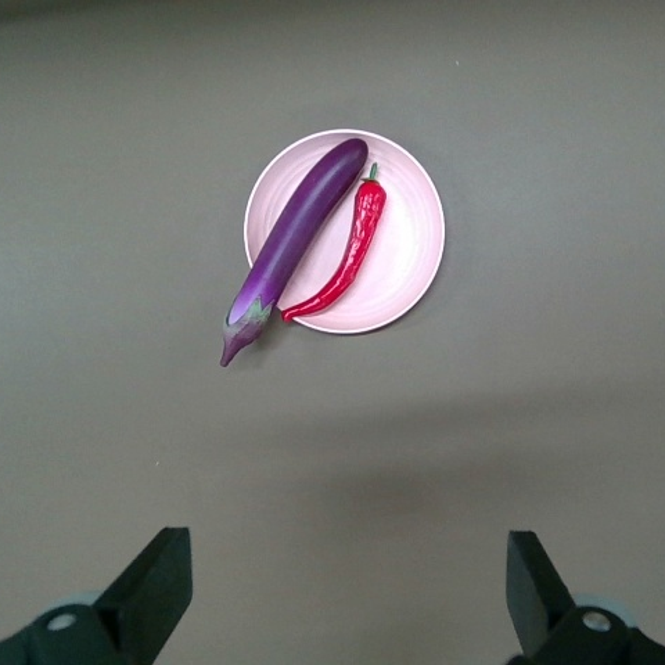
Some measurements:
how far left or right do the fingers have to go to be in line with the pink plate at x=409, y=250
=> Probably 34 millimetres right.
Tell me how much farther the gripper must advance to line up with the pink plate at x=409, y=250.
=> Still 386 millimetres.
